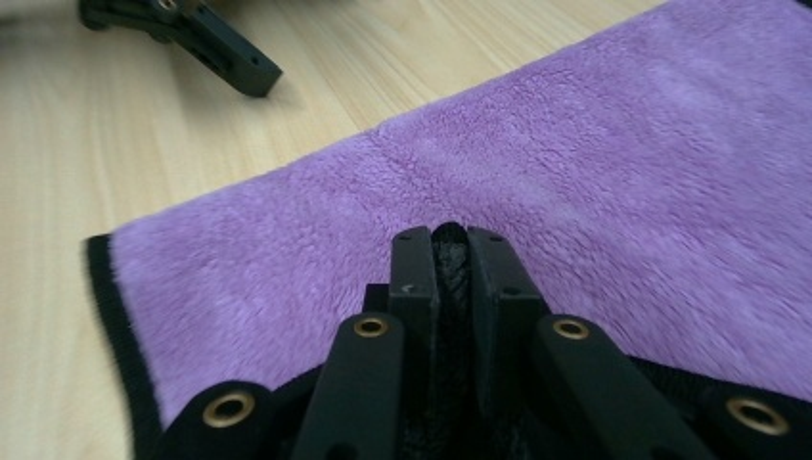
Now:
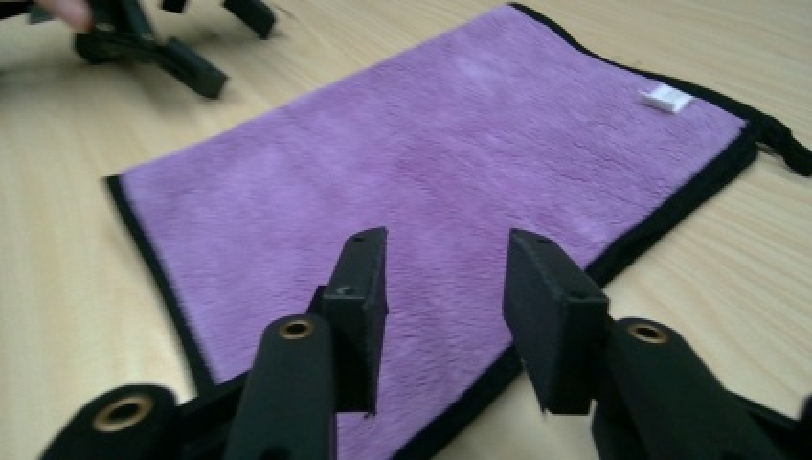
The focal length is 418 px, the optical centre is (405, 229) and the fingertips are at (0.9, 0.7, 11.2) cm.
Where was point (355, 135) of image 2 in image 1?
[484, 189]
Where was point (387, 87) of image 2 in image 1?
[539, 112]
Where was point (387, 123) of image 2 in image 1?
[540, 185]
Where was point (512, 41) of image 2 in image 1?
[751, 40]
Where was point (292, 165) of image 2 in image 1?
[374, 234]
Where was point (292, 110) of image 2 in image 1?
[382, 136]
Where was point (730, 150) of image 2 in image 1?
out of view
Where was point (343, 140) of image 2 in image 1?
[464, 197]
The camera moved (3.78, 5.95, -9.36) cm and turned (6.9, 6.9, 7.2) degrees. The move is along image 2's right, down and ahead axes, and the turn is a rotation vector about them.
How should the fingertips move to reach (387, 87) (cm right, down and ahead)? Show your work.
In image 1: (539, 112)
Lens distortion: small
Corrected for the turn = (539, 112) rotated by (-6.9, -6.9, -7.2) degrees = (471, 155)
Shift in x = 471 - 387 = 84 px
Pixels from centre = 471 - 405 = 66 px
Depth = (focal length * move right - pixels from centre * move ahead) / shift = (418 * 3.78 - 66 * (-9.36)) / 84 = (1580.04 - (-617.76)) / 84 = 2197.8 / 84 = 26.2 cm
Right of the camera = (x - centre x) * depth / focal length = (387 - 405) * 26.2 / 418 = -1.1 cm
Down from the camera = (y - centre y) * depth / focal length = (87 - 229) * 26.2 / 418 = -8.9 cm
Offset = (right, down, depth) - fingertips = (-1.1, -8.9, 26.2) - (0.9, 0.7, 11.2) = (-2.0, -9.6, 15.0) cm
Between the fingers? no
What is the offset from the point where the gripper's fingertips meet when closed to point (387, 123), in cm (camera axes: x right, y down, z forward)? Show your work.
In image 1: (540, 185)
Lens distortion: small
Corrected for the turn = (540, 185) rotated by (-6.9, -6.9, -7.2) degrees = (482, 223)
Shift in y = 223 - 123 = 100 px
Pixels from centre = 223 - 229 = -6 px
Depth = (focal length * move down - pixels from centre * move ahead) / shift = (418 * 5.95 - (-6) * (-9.36)) / 100 = (2487.1 - 56.16) / 100 = 2430.94 / 100 = 24.3 cm
Right of the camera = (x - centre x) * depth / focal length = (387 - 405) * 24.3 / 418 = -1.0 cm
Down from the camera = (y - centre y) * depth / focal length = (123 - 229) * 24.3 / 418 = -6.2 cm
Offset = (right, down, depth) - fingertips = (-1.0, -6.2, 24.3) - (0.9, 0.7, 11.2) = (-1.9, -6.9, 13.1) cm
Between the fingers? no
